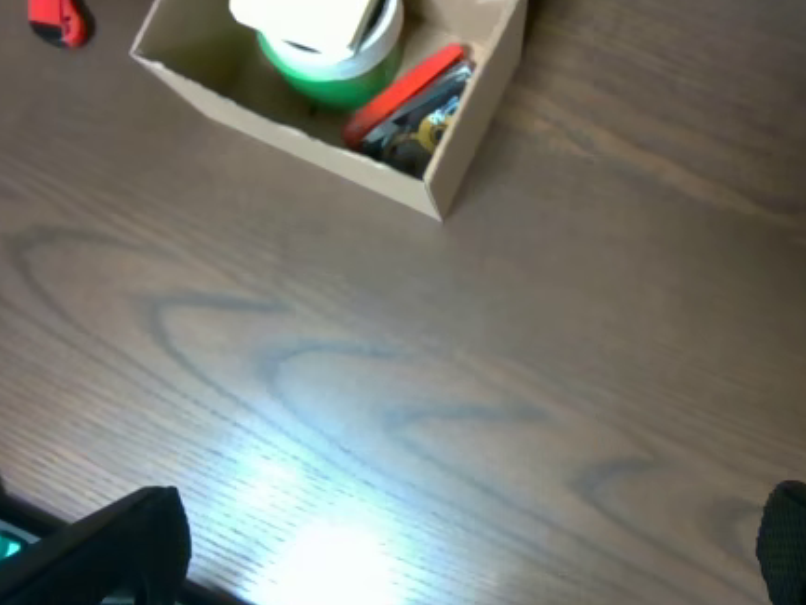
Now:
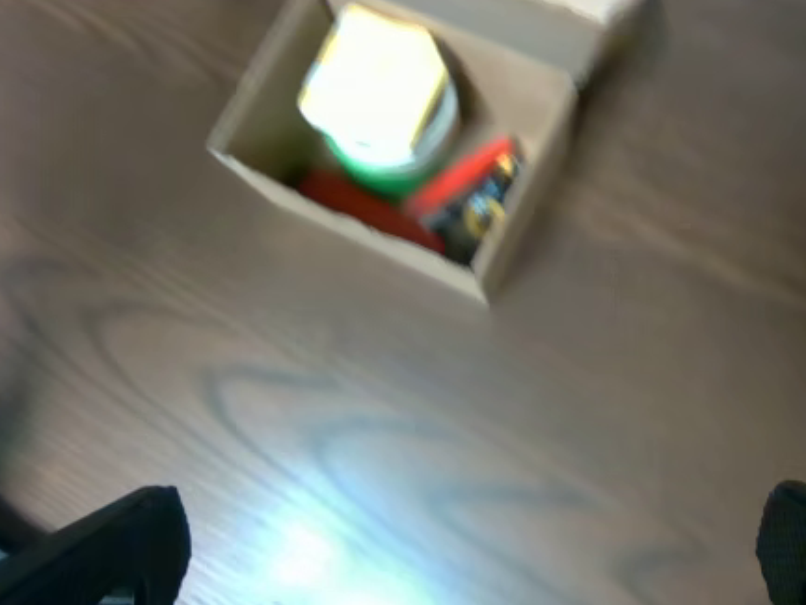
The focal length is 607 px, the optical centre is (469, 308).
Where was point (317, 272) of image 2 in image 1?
[260, 192]
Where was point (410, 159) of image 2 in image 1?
[352, 63]
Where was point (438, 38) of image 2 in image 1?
out of view
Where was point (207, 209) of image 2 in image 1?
[136, 125]
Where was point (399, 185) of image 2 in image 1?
[342, 93]
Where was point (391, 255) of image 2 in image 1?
[338, 171]
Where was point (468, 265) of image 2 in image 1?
[419, 177]
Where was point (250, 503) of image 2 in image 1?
[202, 433]
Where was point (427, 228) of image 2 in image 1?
[375, 141]
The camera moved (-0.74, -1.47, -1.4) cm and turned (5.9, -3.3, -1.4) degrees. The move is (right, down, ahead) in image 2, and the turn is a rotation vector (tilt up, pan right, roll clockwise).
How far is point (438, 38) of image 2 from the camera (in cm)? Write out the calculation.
In image 1: out of view, so can't triangulate
Depth ≈ 39.3 cm
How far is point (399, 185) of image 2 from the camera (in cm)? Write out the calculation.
In image 1: (342, 93)
Lens distortion: small
Without the rotation = (342, 93) rotated by (-5.9, 3.3, 1.4) degrees = (386, 160)
Shift in y = 160 − 185 = -25 px
Pixels from centre = 160 − 308 = -148 px
Depth = (focal length × move down − pixels from centre × move ahead) ÷ shift = (607 × (-1.47) − (-148) × (-1.4)) ÷ (-25) = (-892.29 − 207.2) ÷ (-25) = -1099.49 ÷ (-25) = 44.0 cm
